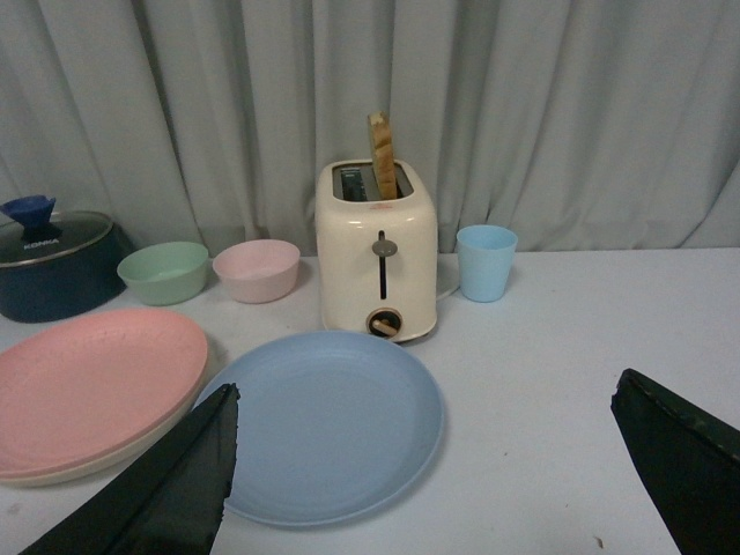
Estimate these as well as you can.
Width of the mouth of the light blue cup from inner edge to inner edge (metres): 0.067
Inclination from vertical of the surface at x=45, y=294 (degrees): 5
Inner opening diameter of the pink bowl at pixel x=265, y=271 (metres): 0.105
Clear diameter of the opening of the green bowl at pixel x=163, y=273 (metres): 0.105
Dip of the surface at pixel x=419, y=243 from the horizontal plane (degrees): 83
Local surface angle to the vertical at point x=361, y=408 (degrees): 89
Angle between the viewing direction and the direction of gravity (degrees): 60
